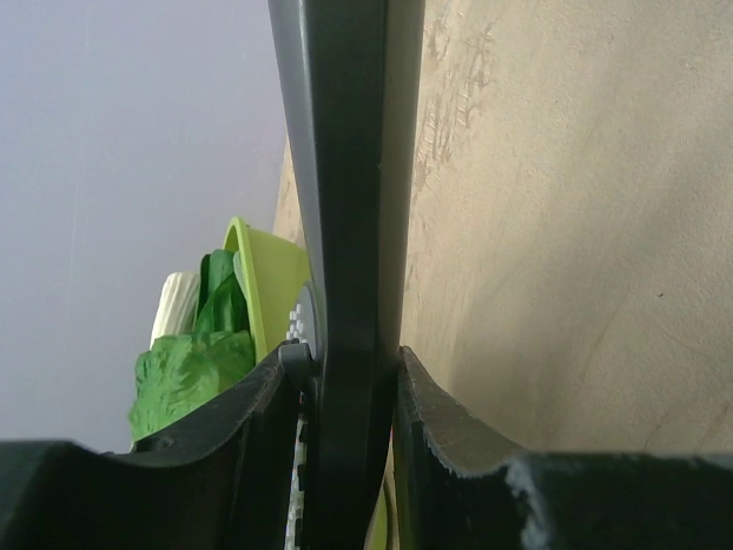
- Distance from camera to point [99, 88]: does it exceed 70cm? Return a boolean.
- false
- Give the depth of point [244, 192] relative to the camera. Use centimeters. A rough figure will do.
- 61cm
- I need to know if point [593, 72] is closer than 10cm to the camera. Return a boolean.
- false
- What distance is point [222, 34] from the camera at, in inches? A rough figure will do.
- 22in
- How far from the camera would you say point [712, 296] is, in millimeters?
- 132mm
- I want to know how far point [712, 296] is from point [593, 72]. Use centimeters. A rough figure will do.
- 10cm
